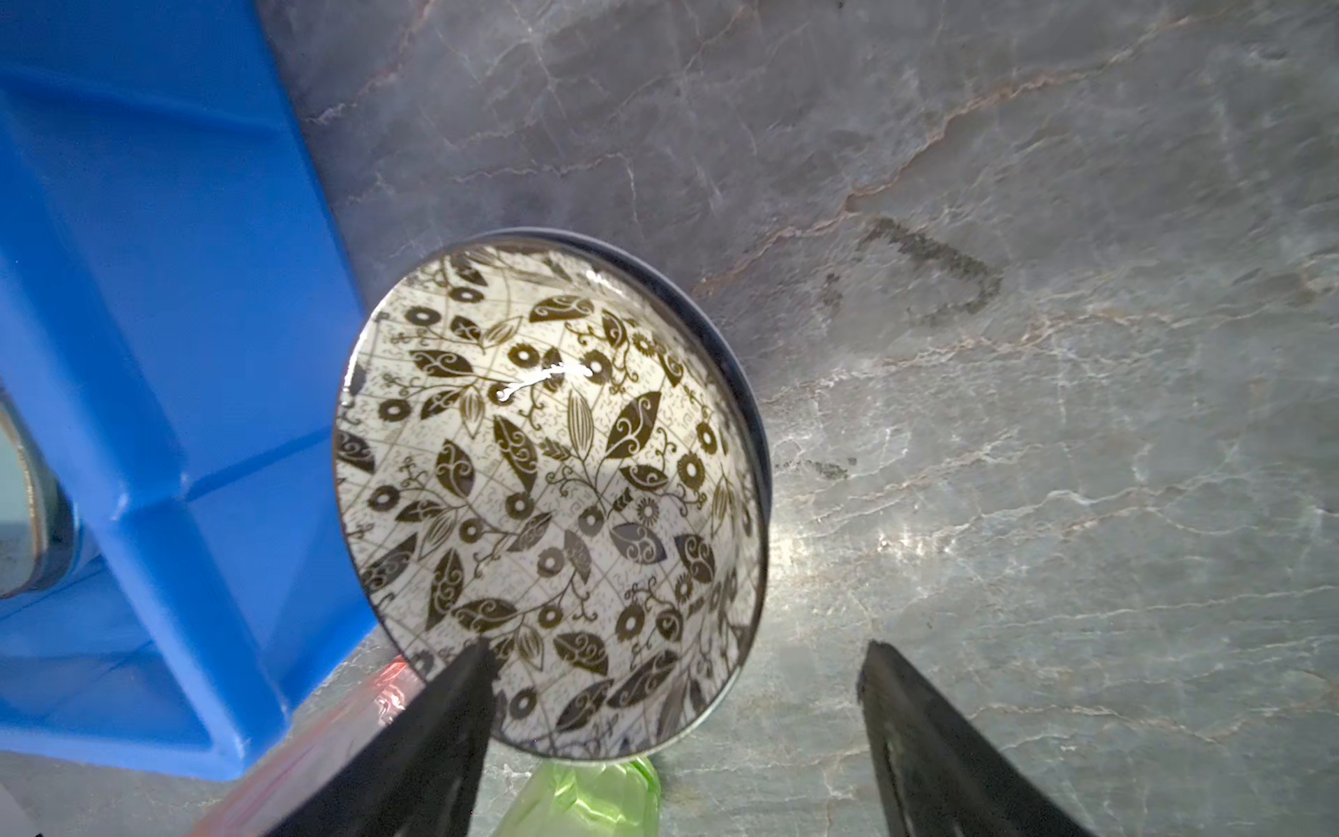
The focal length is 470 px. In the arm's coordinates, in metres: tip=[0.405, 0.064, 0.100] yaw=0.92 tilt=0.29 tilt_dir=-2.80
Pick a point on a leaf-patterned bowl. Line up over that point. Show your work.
Leaf-patterned bowl: pixel (555, 472)
Spot straight below the gripper: (704, 559)
Error right in the image ≈ -0.056 m
Error up in the image ≈ 0.008 m
Image right, in the arm's axes = (cos(yaw), sin(yaw)) = (cos(0.92), sin(0.92)) = (0.606, 0.796)
Image up, in the arm's axes = (-sin(yaw), cos(yaw)) = (-0.796, 0.606)
Move = error right * image right + error up * image up = -0.056 * (0.606, 0.796) + 0.008 * (-0.796, 0.606) = (-0.040, -0.040) m
Target = tip + move = (0.405, 0.064) + (-0.040, -0.040) = (0.365, 0.024) m
Length of the move = sqrt((-0.040)^2 + (-0.040)^2) = 0.057 m
Already lined up (within 0.02 m)? 0.057 >= 0.02, so no
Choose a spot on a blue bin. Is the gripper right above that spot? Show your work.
Blue bin: pixel (183, 312)
Spot straight below the gripper: (704, 559)
Error right in the image ≈ -0.140 m
Error up in the image ≈ 0.060 m
Image right, in the arm's axes = (cos(yaw), sin(yaw)) = (cos(0.92), sin(0.92)) = (0.606, 0.796)
Image up, in the arm's axes = (-sin(yaw), cos(yaw)) = (-0.796, 0.606)
Move = error right * image right + error up * image up = -0.140 * (0.606, 0.796) + 0.060 * (-0.796, 0.606) = (-0.133, -0.075) m
Target = tip + move = (0.405, 0.064) + (-0.133, -0.075) = (0.272, -0.011) m
Length of the move = sqrt((-0.133)^2 + (-0.075)^2) = 0.153 m
Lined up (within 0.02 m)? 0.153 >= 0.02, so no
